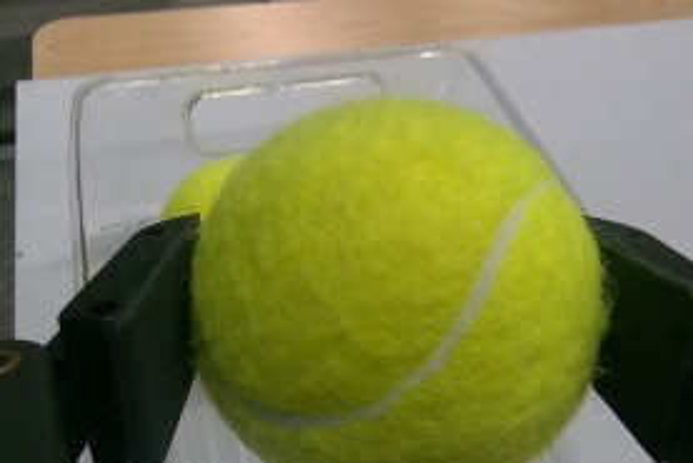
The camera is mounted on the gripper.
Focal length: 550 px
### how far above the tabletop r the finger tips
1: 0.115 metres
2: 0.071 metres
1

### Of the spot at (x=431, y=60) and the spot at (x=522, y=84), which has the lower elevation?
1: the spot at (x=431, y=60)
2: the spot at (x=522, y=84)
2

